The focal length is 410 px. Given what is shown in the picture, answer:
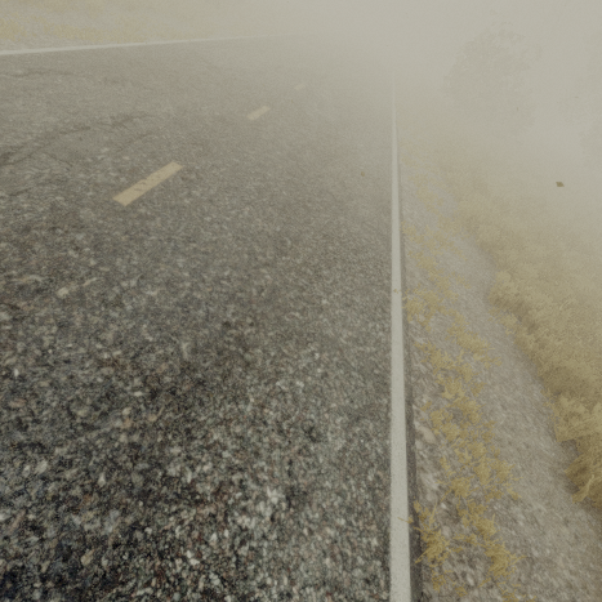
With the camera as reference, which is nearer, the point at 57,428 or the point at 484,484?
the point at 57,428

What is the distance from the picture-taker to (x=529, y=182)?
17.2m

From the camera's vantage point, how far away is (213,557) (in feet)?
8.51

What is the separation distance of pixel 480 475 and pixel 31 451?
12.7ft

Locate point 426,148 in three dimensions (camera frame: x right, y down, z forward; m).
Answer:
(4.64, -5.71, 14.91)

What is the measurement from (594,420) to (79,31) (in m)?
11.7

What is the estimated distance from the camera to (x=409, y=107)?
21019 mm

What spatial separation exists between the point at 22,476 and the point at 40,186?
9.92ft

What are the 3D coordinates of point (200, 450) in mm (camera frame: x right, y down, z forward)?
(-704, 1021, 2987)

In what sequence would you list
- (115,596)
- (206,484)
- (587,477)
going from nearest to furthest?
(115,596), (206,484), (587,477)

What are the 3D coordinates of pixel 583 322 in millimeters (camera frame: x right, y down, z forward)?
(4966, 332, 7500)

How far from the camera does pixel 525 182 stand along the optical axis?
673 inches

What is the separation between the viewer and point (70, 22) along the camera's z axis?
9106 millimetres

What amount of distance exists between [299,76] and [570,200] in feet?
42.9

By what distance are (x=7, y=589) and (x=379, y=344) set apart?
3.74 metres

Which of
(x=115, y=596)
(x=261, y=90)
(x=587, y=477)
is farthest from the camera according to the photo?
(x=261, y=90)

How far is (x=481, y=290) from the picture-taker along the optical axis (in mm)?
7725

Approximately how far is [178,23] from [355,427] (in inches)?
623

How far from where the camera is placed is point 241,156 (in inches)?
270

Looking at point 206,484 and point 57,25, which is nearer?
point 206,484

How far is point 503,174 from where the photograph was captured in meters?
16.4
